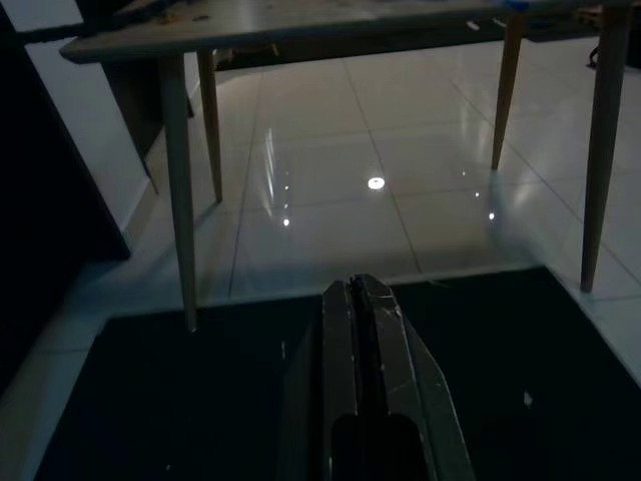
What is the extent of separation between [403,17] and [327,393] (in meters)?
0.681

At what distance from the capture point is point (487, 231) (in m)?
1.283

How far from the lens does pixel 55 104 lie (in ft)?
3.308

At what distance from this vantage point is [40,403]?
94.5cm

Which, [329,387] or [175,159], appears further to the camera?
[175,159]

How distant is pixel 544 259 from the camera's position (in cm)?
117.2

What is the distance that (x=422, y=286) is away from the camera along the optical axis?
3.702 ft

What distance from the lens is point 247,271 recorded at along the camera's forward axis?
1.236m

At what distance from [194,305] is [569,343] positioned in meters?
0.903

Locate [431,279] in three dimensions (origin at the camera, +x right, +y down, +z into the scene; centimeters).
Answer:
(29.3, 11.1, 114.7)

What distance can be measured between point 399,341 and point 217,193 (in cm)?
149.2

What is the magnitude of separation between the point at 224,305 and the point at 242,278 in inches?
4.39

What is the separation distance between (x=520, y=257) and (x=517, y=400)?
18.18 inches

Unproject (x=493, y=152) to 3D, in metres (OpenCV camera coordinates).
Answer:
(0.608, -0.312, 1.497)

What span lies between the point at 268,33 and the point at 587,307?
973 mm

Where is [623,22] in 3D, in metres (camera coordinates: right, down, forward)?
(0.541, -0.394, 0.754)

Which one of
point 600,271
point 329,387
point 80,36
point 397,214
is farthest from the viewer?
point 397,214

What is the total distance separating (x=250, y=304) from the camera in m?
1.126

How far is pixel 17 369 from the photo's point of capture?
1002 mm

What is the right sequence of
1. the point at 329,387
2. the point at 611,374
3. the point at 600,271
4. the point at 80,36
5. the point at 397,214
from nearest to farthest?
the point at 329,387 < the point at 80,36 < the point at 611,374 < the point at 600,271 < the point at 397,214

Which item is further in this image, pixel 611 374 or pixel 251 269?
pixel 251 269

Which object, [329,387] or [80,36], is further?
[80,36]

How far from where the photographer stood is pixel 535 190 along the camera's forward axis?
1424mm
